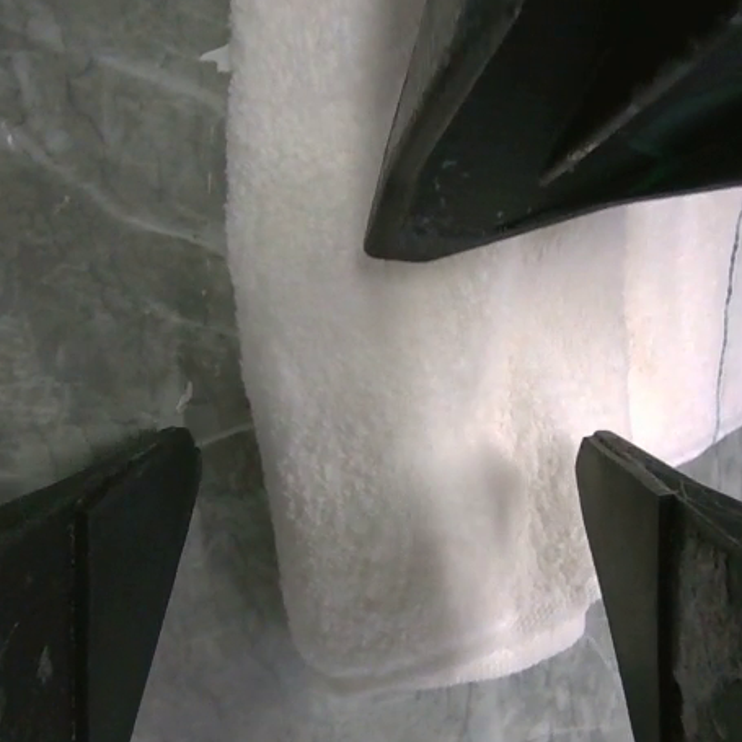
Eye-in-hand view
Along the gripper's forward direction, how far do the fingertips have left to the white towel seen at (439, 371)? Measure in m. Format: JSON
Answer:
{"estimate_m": 0.018}
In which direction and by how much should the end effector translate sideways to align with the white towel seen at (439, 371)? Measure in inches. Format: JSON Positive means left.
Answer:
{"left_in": -0.5}
